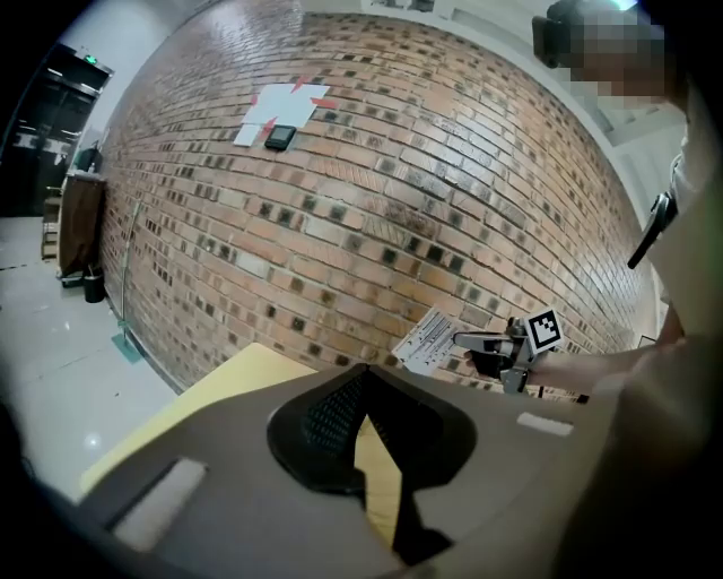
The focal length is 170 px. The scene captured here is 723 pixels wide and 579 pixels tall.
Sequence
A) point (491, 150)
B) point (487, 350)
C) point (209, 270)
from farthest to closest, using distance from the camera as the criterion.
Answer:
point (209, 270), point (491, 150), point (487, 350)

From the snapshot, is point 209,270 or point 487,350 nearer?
point 487,350

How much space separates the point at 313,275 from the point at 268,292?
16.7 centimetres

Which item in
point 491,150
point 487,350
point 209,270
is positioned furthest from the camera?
point 209,270

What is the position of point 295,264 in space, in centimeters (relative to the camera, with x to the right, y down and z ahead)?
(-20.3, -6.4, 48.9)

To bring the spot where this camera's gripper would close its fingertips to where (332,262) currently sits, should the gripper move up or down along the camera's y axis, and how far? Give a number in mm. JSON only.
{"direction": "up", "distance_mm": 118}

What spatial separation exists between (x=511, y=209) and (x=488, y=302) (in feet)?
1.055

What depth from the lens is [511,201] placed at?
42.6 centimetres

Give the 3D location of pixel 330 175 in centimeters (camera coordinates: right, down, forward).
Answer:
(-9.5, -32.1, 44.4)

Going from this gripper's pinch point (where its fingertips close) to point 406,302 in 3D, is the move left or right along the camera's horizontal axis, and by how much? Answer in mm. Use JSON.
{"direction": "right", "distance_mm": 119}

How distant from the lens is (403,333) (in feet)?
1.659

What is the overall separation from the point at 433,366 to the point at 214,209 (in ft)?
2.724

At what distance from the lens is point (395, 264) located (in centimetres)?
47.7

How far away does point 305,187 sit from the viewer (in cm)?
45.2

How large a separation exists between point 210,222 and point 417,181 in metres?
0.718

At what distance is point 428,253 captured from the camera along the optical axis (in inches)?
18.42

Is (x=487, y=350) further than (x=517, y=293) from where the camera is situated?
No

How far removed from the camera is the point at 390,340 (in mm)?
512

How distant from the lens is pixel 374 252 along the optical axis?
474 mm

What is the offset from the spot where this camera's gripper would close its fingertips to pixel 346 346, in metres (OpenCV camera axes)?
(-0.061, 0.142, 0.411)

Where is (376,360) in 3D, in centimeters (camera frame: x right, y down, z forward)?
(4.5, 24.3, 52.3)

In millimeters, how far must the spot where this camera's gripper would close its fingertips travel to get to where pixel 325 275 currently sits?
406

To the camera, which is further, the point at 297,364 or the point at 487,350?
the point at 297,364

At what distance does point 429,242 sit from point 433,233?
28 mm

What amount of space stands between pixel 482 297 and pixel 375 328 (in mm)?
359

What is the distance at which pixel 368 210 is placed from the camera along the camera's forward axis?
1.499ft

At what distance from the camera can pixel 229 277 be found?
50.4 cm
